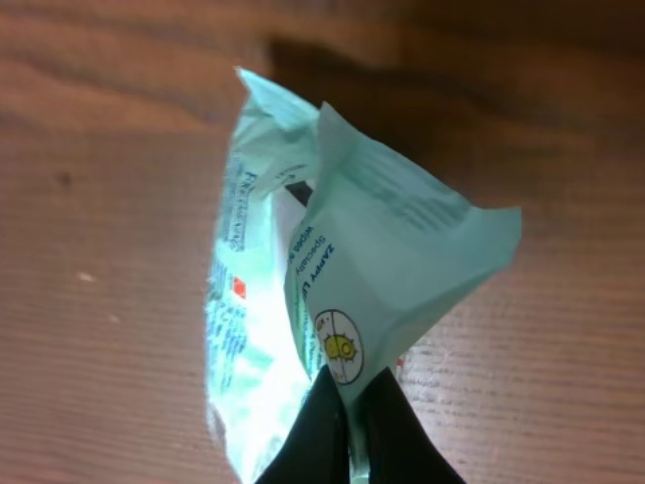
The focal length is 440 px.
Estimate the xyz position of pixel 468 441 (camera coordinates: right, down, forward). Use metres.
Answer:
(0.051, 0.070, 0.151)

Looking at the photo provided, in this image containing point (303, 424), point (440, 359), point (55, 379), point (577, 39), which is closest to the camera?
point (303, 424)

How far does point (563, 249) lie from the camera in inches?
4.86

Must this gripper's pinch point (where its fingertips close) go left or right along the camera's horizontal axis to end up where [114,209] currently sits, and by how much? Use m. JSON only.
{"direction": "left", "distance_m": 0.074}

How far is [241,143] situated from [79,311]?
0.306ft

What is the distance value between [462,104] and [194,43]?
78 millimetres

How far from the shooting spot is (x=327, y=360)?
8.4 cm

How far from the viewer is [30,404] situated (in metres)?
0.186

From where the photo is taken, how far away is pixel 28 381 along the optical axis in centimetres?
18.2

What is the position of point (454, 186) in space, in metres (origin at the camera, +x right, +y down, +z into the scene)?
(0.038, -0.016, 0.124)

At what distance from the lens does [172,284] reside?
153 mm

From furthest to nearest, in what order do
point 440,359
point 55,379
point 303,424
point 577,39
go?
point 55,379 → point 440,359 → point 577,39 → point 303,424

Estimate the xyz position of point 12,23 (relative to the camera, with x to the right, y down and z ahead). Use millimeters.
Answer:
(-93, -66, 135)

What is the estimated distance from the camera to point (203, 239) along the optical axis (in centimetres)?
14.5

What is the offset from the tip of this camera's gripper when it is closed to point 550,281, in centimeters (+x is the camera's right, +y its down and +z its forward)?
(6.4, -2.2, 3.2)

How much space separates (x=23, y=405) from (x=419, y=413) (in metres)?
0.163

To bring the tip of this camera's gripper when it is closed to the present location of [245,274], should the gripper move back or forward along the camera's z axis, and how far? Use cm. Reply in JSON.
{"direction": "forward", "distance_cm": 3.1}

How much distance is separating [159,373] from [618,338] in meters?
0.159

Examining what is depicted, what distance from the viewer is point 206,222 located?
0.143 metres

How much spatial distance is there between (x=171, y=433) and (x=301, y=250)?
12.9cm

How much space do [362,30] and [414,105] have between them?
24 millimetres

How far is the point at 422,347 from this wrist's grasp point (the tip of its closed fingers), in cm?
5.5

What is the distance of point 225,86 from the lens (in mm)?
128

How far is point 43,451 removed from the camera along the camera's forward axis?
194 mm

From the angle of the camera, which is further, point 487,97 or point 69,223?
point 69,223

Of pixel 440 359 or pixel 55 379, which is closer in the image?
pixel 440 359

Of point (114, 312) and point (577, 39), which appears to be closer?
point (577, 39)
